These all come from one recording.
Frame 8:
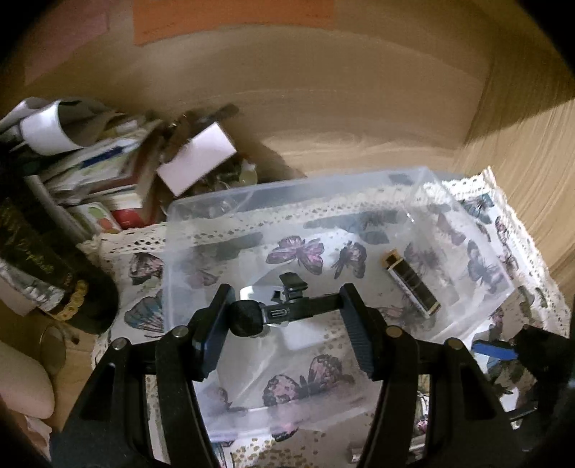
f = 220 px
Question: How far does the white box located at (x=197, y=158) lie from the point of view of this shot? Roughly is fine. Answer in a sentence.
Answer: It's 176 millimetres away.

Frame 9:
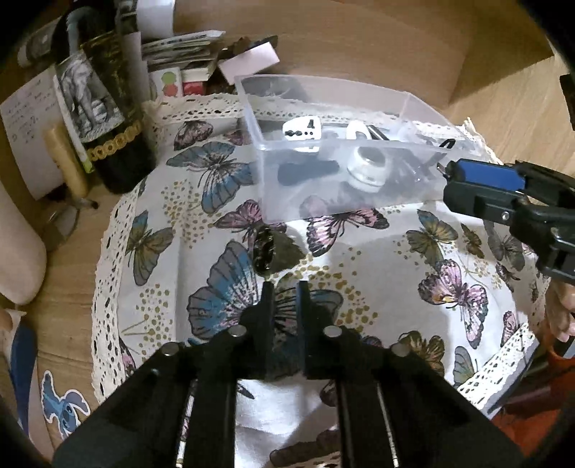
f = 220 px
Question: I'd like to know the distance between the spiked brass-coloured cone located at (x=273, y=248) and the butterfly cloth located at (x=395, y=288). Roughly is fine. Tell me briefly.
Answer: Close to 95 millimetres.

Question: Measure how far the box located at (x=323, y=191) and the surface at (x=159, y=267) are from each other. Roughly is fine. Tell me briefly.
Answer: approx 128 millimetres

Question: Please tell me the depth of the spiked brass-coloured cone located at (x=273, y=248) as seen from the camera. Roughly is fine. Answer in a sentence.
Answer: It's 148 millimetres away.

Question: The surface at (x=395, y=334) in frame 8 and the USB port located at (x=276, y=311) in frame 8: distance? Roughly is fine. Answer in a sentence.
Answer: I get 55 millimetres.

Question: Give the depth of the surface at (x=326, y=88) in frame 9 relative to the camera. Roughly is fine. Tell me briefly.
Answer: About 230 millimetres from the camera.

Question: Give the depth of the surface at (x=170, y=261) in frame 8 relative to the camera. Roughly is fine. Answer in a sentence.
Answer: The depth is 123 millimetres.

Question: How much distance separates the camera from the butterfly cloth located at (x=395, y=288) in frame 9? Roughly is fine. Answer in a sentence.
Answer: I'd estimate 147 millimetres.

